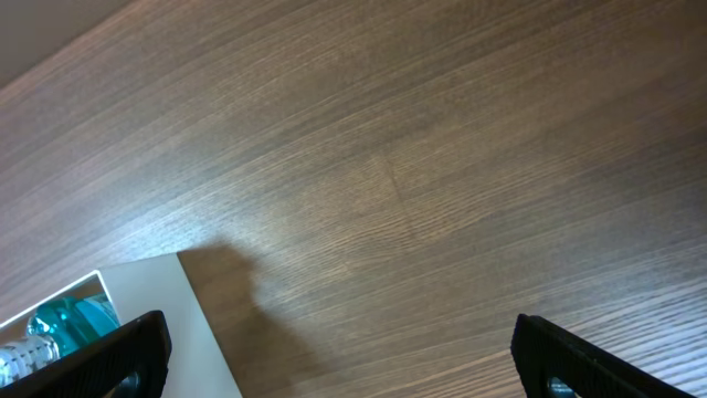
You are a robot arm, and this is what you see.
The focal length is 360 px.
what is distance between point (371, 134) and point (457, 51)
Report lengths in metres.
0.114 m.
what is distance between point (535, 199) and point (28, 85)
Report lengths in metres.
0.599 m.
what is distance between point (628, 132) and point (656, 125)
Report lengths in metres.
0.023 m.
Camera distance of point (457, 51)? Report lengths in metres.
0.343 m.
I need to know: is point (28, 85) over 0.7 m from the camera? Yes or no?
No.
What's the z-distance of point (535, 199) from the camera? Report lengths in metres.
0.329 m.
Could you estimate how far point (371, 134) is from the camera? Report lengths in metres.
0.359 m.
depth from camera for point (654, 77)
Report lengths in metres.
0.311 m.
